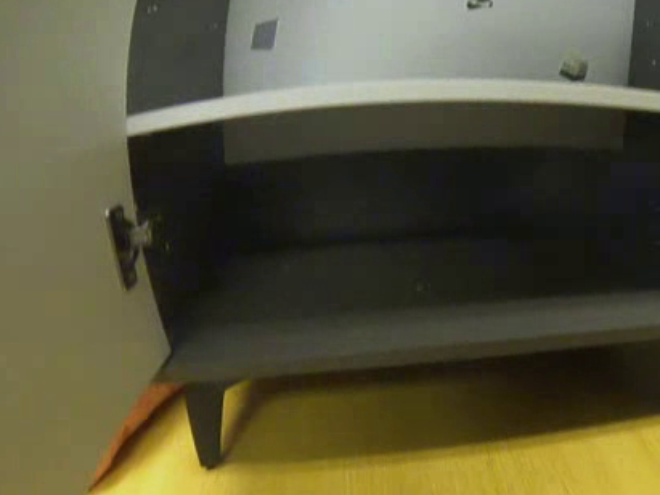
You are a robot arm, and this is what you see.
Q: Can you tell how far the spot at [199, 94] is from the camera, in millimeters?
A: 523 millimeters
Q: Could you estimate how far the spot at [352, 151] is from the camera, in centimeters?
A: 59.1 centimeters
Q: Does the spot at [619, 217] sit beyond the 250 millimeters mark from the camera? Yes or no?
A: Yes
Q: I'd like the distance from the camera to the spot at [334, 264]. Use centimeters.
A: 52.6 centimeters
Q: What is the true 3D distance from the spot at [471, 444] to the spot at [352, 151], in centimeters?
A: 38.2 centimeters
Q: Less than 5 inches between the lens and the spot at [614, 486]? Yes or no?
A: No
